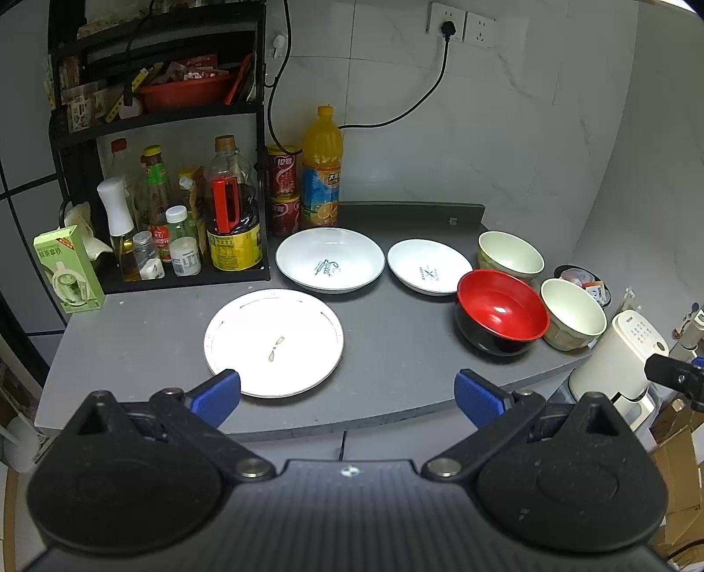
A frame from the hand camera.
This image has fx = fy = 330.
Drag the red bowl at (x=495, y=298) horizontally toward the nearest side edge of the frame. Which of its sides is at the front, right or left?
Answer:
right
Which half of a mirrored copy of this photo contains the red bowl at (x=495, y=298), left or right?
Answer:
left
